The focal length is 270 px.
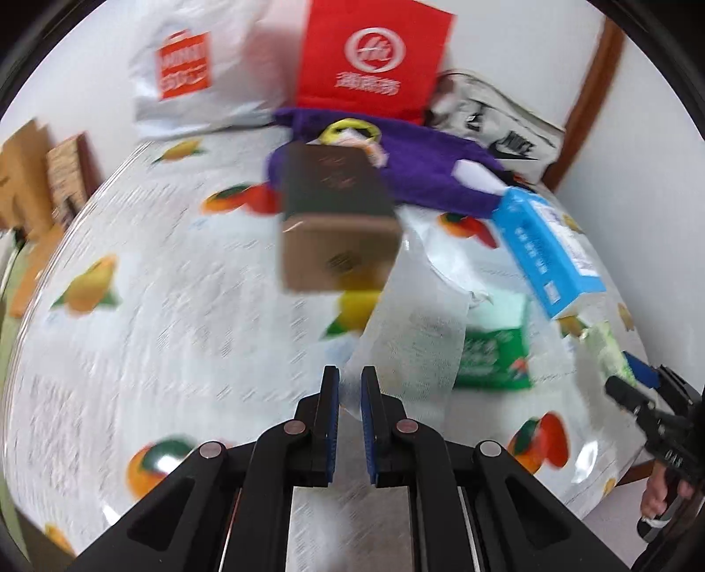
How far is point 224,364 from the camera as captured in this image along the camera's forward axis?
0.151 meters

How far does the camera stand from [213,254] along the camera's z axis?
0.640 feet

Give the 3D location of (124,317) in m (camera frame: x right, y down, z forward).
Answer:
(-0.164, 0.009, 0.149)

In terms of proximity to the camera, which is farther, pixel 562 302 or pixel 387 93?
pixel 387 93

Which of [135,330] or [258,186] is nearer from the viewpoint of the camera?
[135,330]

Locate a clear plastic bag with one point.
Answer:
(414, 326)

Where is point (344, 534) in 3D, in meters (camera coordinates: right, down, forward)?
(-0.002, 0.126, 0.109)

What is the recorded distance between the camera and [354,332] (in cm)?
18.2

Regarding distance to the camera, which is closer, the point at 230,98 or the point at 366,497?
the point at 366,497

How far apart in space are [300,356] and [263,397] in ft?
0.114

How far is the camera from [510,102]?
34.5cm

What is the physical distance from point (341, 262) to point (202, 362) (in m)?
0.109

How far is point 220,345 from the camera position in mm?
157

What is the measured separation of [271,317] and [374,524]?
146mm

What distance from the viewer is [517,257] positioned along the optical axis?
272 mm

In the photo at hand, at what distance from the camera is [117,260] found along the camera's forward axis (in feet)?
0.565

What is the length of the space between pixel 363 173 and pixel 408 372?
5.67 inches

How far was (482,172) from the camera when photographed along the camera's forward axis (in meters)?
0.322
